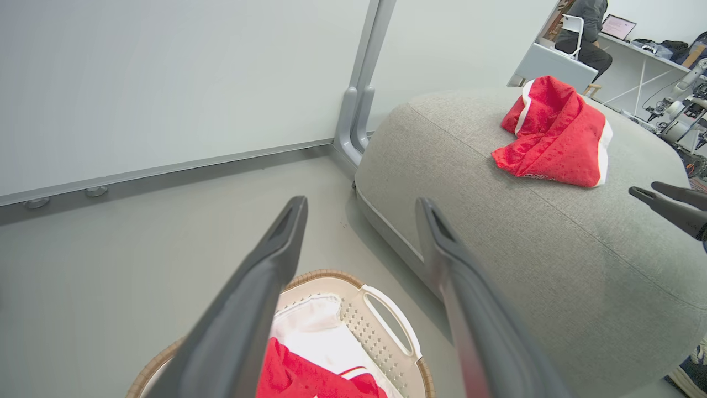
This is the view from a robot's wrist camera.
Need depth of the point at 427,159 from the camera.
44.7 centimeters
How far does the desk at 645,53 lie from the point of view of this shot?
270.7 centimeters
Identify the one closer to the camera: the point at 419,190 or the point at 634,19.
The point at 419,190
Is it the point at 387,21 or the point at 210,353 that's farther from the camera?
The point at 387,21
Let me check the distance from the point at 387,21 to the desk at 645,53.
380.8 centimeters
